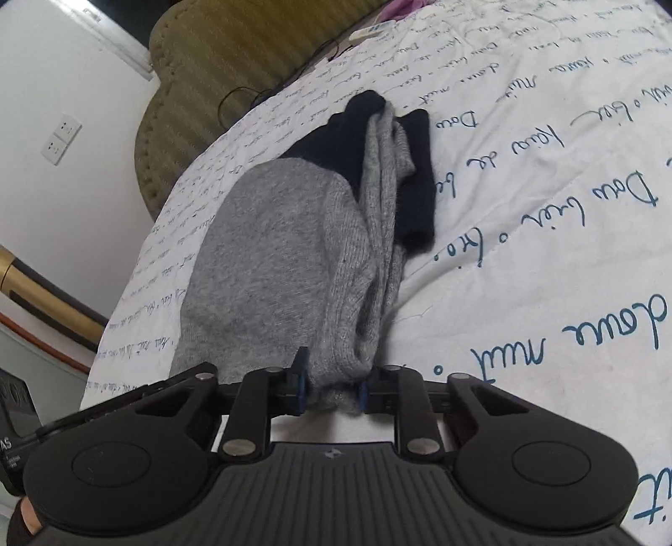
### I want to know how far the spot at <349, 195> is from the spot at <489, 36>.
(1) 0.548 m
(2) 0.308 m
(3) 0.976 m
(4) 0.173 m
2

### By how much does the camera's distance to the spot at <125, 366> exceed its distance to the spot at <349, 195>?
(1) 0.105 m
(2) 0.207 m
2

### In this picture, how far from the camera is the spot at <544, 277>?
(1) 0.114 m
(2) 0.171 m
1

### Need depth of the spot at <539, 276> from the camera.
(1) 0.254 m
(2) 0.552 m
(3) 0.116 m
3

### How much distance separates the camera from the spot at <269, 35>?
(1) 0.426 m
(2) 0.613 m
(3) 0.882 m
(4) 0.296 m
3

